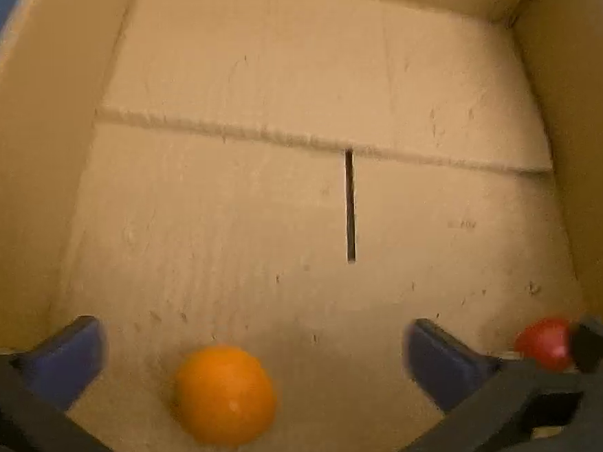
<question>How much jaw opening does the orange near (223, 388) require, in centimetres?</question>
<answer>About 3.8 centimetres</answer>
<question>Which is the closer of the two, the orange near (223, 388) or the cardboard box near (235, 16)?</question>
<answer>The orange</answer>
